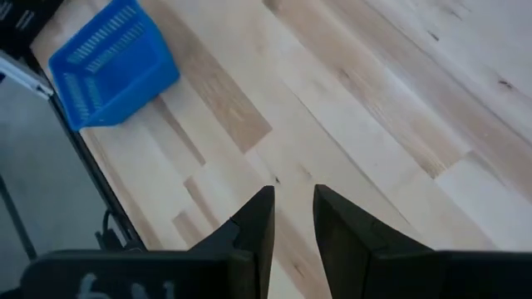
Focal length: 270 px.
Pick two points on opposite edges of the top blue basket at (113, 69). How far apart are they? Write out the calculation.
Physical size ≈ 16.2 cm
Edge pixels: (62, 103), (158, 30)
Size in the image = √((158 − 62)² + (103 − 30)²) = 121 px
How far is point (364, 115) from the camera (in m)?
0.29
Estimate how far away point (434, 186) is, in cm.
25.8
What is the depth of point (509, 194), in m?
0.24
